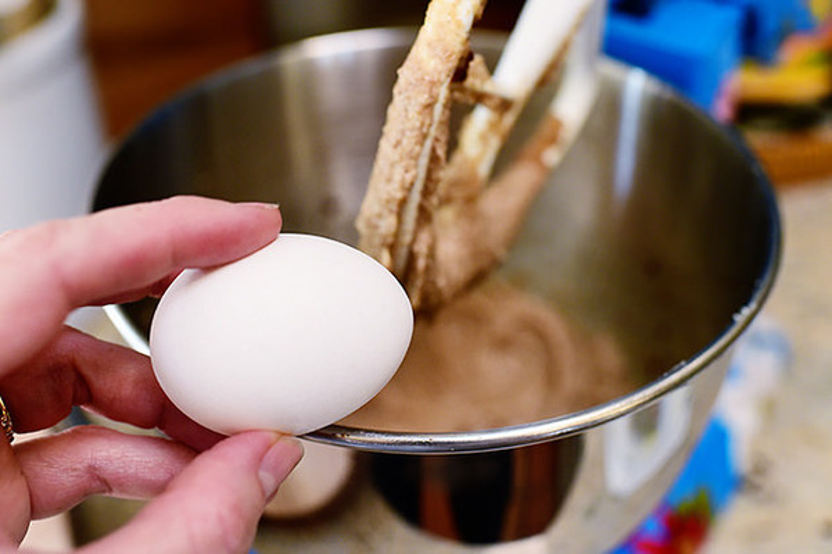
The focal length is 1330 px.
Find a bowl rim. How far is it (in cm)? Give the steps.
Pixel: (553, 422)
Edge pixels: (137, 128), (725, 350)
Apparent size = √((725 - 137)² + (350 - 128)²) = 629 px
Physical size ≈ 19.5 cm
Depth = focal length × physical size / apparent size = 1330 × 19.5 / 629 = 41.2 cm
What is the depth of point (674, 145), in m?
0.586
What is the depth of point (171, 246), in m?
0.372
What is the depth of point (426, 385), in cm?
54.3
